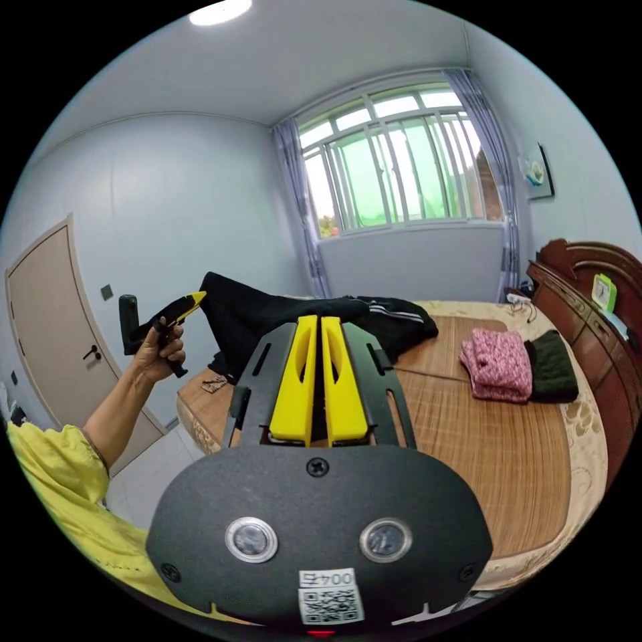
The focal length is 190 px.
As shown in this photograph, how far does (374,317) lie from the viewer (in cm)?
104.4
